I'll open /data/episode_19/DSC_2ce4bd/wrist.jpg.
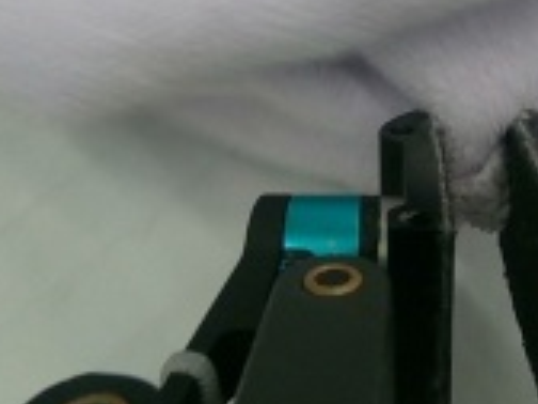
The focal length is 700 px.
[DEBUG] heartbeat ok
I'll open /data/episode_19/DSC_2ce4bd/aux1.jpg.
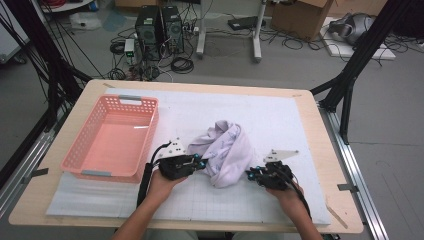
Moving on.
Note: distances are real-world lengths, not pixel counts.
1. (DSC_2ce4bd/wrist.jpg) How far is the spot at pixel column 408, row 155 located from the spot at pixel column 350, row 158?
3.0 cm
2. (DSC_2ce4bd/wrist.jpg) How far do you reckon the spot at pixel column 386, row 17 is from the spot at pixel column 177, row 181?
6.5 cm
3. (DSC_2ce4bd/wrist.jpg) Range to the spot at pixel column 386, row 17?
8.9 cm
